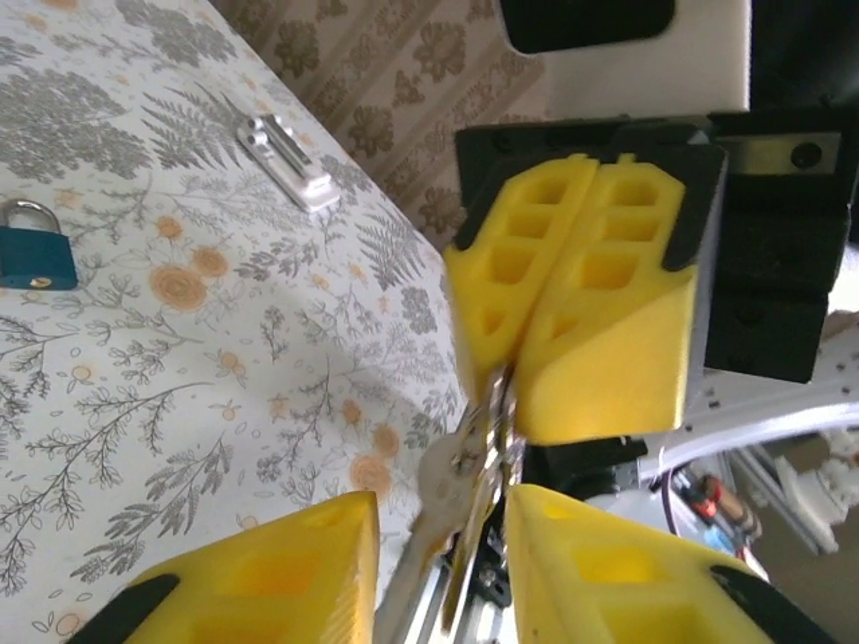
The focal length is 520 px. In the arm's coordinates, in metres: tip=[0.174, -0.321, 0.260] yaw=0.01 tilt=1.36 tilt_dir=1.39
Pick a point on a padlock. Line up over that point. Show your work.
Padlock: pixel (36, 260)
Spot straight below the gripper: below the picture
Error right in the picture ~ -0.120 m
Error up in the picture ~ 0.203 m
Picture right, in the arm's axes = (cos(yaw), sin(yaw)) = (cos(0.01), sin(0.01)) = (1.000, 0.010)
Picture up, in the arm's axes = (-sin(yaw), cos(yaw)) = (-0.010, 1.000)
Move = error right * picture right + error up * picture up = -0.120 * (1.000, 0.010) + 0.203 * (-0.010, 1.000) = (-0.122, 0.202) m
Goal = tip + move = (0.174, -0.321) + (-0.122, 0.202) = (0.052, -0.119) m
Distance to move = sqrt((-0.122)**2 + 0.202**2) = 0.236 m
Lined up already (within 0.02 m)? 0.236 >= 0.02, so no
